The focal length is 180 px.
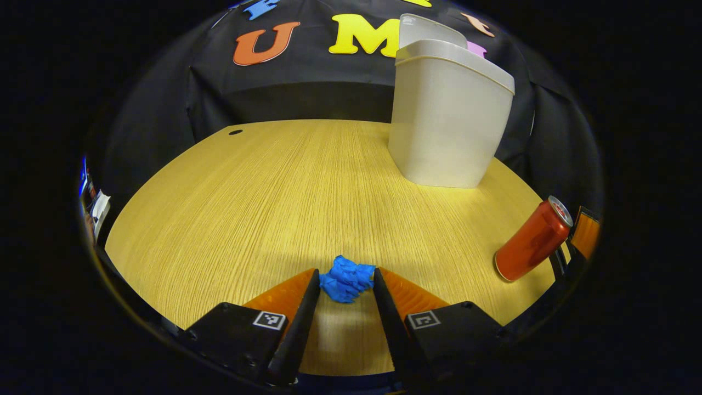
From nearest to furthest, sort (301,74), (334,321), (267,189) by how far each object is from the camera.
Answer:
(334,321)
(267,189)
(301,74)

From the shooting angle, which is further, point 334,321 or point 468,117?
point 468,117

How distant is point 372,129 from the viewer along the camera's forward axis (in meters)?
0.514

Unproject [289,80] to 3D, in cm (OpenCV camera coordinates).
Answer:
(-22.0, -51.8, 47.4)

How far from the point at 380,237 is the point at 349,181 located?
11.6cm

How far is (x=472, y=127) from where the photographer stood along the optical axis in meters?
0.182

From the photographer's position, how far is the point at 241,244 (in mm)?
154

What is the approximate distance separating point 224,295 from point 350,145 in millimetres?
387

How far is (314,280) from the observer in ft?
0.401

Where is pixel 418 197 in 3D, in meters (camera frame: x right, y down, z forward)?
(0.100, -0.008, 0.238)

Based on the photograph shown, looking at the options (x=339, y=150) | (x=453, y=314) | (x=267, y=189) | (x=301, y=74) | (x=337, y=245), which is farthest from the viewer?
(x=301, y=74)

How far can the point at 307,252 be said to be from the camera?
0.522 feet

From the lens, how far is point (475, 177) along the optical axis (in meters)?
0.251

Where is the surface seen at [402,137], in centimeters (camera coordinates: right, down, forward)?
(8.9, -12.0, 25.8)

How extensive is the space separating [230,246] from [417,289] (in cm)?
18.1

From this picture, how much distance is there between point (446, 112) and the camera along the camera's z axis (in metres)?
0.175

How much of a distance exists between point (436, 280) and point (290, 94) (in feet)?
2.398

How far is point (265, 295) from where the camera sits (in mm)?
92

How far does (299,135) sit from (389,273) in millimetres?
434

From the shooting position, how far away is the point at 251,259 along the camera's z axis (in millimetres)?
143

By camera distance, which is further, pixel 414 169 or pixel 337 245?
pixel 414 169

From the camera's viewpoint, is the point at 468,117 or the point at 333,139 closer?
the point at 468,117

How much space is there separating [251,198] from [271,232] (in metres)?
0.076
